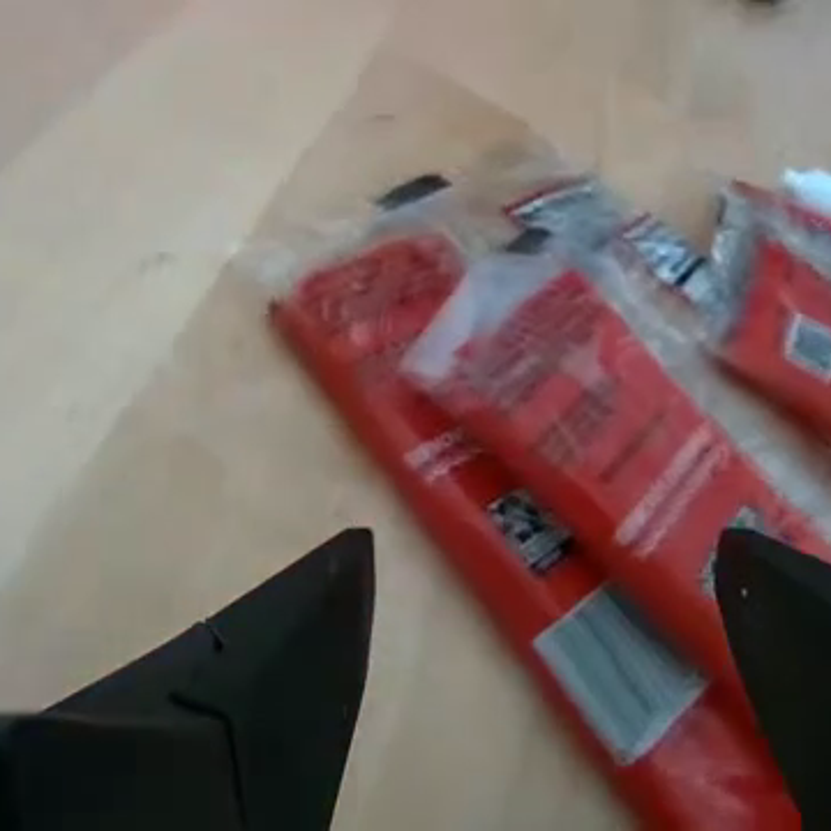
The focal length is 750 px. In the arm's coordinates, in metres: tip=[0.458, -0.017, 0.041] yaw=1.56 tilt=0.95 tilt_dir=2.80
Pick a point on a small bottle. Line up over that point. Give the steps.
Small bottle: pixel (820, 192)
Where the gripper would land: (441, 622)
Error right in the picture ≈ 0.122 m
Error up in the picture ≈ 0.149 m
Picture right, in the arm's axes = (cos(yaw), sin(yaw)) = (cos(1.56), sin(1.56)) = (0.011, 1.000)
Picture up, in the arm's axes = (-sin(yaw), cos(yaw)) = (-1.000, 0.011)
Move = error right × picture right + error up × picture up = 0.122 × (0.011, 1.000) + 0.149 × (-1.000, 0.011) = (-0.148, 0.124) m
Target = tip + move = (0.458, -0.017) + (-0.148, 0.124) = (0.310, 0.107) m
Distance to move = √((-0.148)² + 0.124²) = 0.193 m
Lined up before moving (within 0.02 m)? 0.193 ≥ 0.02, so no
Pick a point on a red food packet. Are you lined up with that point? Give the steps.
Red food packet: pixel (532, 361)
Where the gripper would land: (441, 622)
Error right in the picture ≈ 0.009 m
Error up in the picture ≈ 0.048 m
Picture right, in the arm's axes = (cos(yaw), sin(yaw)) = (cos(1.56), sin(1.56)) = (0.011, 1.000)
Picture up, in the arm's axes = (-sin(yaw), cos(yaw)) = (-1.000, 0.011)
Move = error right × picture right + error up × picture up = 0.009 × (0.011, 1.000) + 0.048 × (-1.000, 0.011) = (-0.048, 0.010) m
Target = tip + move = (0.458, -0.017) + (-0.048, 0.010) = (0.410, -0.007) m
Distance to move = √((-0.048)² + 0.010²) = 0.049 m
Lined up (within 0.02 m)? 0.049 ≥ 0.02, so no
